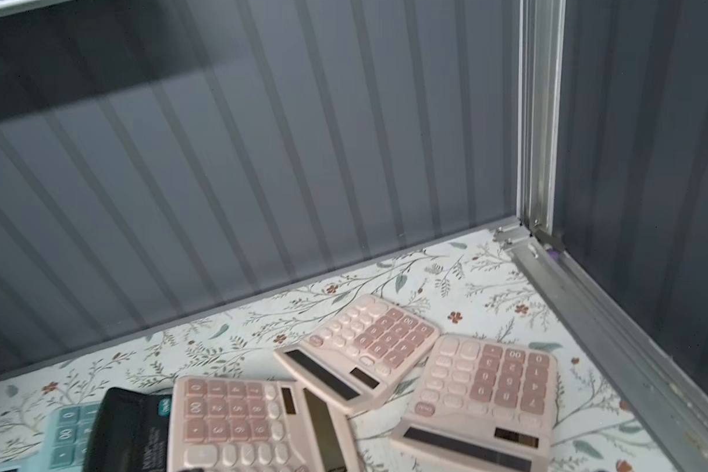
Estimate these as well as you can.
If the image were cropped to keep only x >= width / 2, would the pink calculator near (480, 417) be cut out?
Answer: no
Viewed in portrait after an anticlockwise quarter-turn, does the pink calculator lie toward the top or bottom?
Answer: top
